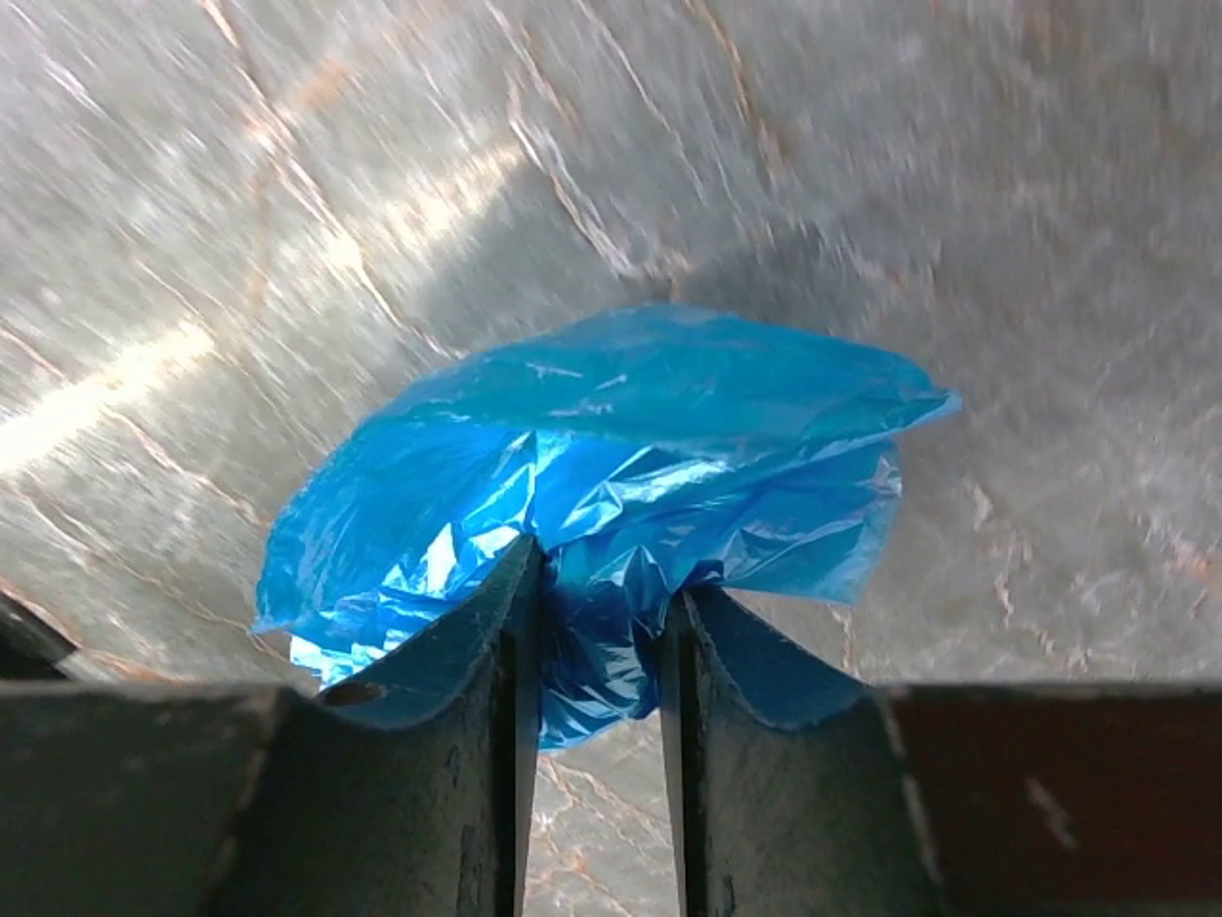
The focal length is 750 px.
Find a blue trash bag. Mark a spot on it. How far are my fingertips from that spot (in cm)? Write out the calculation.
Where the fingertips would meet: pixel (597, 549), depth ≈ 14.9 cm
Blue trash bag: pixel (676, 447), depth ≈ 11.0 cm
Forward = object depth - fingertip depth = 11.0 - 14.9 = -3.9 cm
Right of the fingertips ≈ 1.2 cm
Down from the fingertips ≈ -2.0 cm
Total distance = sqrt(forward^2 + right^2 + down^2) = sqrt((-3.9)^2 + 1.2^2 + (-2.0)^2) = 4.5 cm
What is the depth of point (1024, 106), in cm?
11.5
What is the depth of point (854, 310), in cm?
13.6
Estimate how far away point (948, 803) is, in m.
0.031
